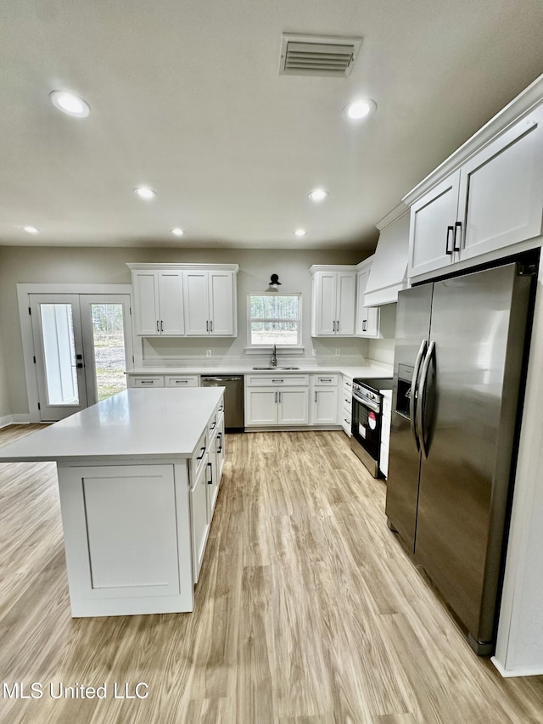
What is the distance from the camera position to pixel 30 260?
433 centimetres

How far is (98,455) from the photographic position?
1304 millimetres

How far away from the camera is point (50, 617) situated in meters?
1.49

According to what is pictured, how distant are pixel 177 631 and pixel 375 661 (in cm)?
95

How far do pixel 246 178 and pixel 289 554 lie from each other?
2872 mm

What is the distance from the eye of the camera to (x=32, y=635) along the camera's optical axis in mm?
1403

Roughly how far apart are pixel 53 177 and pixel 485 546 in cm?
375

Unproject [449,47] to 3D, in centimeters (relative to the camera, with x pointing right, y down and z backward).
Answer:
(77, -137, -124)

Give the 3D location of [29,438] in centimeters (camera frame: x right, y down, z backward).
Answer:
(-129, 41, -151)

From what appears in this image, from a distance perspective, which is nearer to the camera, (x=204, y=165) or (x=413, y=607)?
(x=413, y=607)

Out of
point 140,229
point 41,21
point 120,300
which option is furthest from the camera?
point 120,300

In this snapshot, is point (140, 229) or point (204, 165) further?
point (140, 229)

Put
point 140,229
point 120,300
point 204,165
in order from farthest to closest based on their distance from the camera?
point 120,300
point 140,229
point 204,165

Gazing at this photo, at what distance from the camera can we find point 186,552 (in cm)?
144

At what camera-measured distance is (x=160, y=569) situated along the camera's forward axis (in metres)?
1.45

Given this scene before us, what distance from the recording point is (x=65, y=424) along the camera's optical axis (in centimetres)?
175

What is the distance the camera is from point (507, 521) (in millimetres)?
1210

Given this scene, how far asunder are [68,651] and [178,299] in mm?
3684

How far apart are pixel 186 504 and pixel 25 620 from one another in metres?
1.07

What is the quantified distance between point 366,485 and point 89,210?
4.01 meters

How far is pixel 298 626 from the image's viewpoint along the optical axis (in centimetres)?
144

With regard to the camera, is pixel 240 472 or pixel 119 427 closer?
pixel 119 427

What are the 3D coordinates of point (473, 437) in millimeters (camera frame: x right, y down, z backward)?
(920, 345, -1297)
